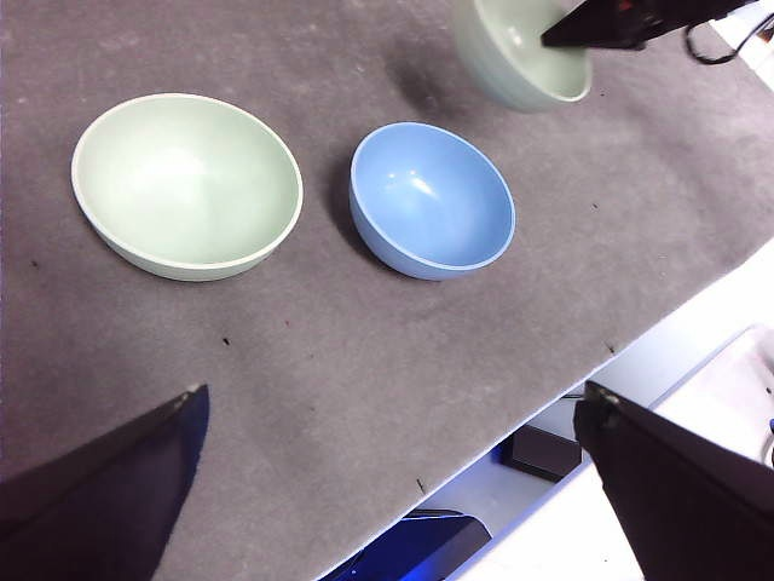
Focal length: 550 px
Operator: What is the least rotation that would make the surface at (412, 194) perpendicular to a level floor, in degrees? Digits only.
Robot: 73
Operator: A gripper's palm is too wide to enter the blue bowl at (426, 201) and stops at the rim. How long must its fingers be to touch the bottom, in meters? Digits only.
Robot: 0.050
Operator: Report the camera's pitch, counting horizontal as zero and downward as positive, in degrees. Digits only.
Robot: 55
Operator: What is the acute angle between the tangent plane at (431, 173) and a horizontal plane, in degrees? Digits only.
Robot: 51
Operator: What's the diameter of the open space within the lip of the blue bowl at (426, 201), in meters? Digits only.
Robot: 0.133
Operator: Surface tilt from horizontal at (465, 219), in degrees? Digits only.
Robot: 44
